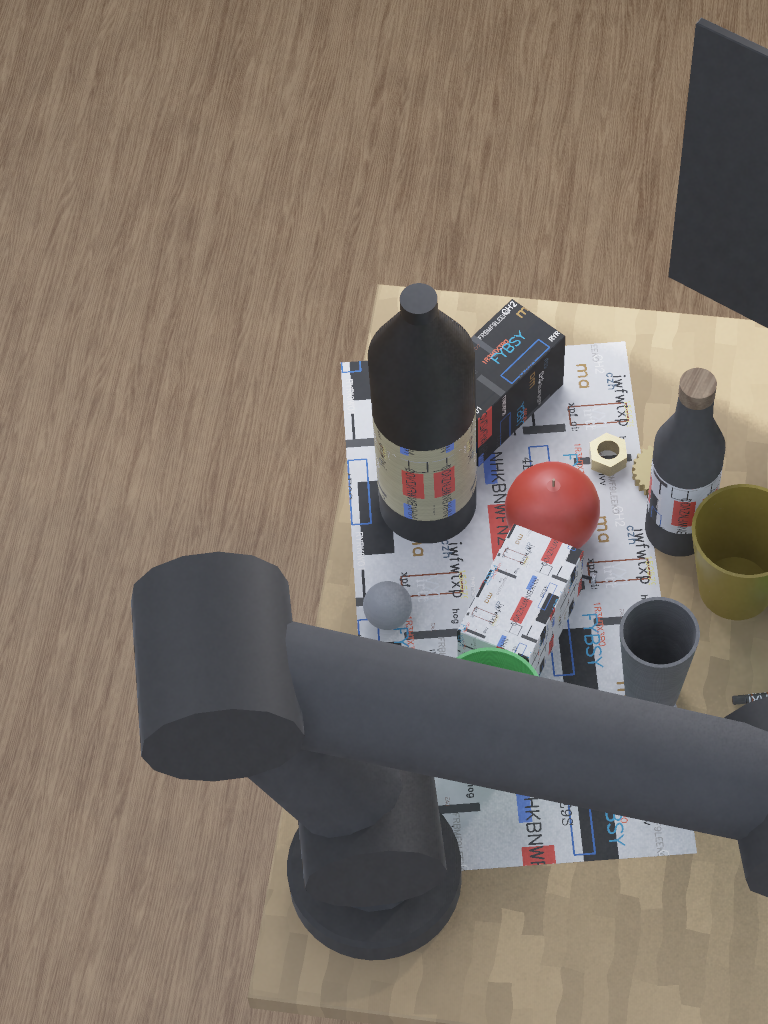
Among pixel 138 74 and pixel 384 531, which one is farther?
pixel 138 74

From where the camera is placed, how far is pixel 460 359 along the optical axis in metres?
1.881

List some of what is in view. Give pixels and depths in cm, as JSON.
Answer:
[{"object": "box", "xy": [513, 373], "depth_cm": 207.5}, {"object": "cup", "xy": [657, 643], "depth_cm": 197.0}]

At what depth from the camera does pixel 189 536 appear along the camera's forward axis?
299.4 centimetres

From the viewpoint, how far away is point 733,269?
78.27 inches

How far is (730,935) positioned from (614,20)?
186.5 centimetres

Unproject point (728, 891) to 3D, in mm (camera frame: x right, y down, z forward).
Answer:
(281, 310, 1902)

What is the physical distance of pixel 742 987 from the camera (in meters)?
1.860

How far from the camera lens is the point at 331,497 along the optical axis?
118.71 inches

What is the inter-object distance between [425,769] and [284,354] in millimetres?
1599

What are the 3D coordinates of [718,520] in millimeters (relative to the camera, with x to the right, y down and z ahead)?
(289, 7, 2009)

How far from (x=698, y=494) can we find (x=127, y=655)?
112.2 cm

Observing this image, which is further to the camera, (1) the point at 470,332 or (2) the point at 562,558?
(1) the point at 470,332

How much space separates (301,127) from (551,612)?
1541mm

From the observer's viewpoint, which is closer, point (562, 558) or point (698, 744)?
point (698, 744)

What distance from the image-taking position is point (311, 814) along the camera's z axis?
1693 mm

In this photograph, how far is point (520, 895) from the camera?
190.7cm

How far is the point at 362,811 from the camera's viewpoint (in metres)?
1.709
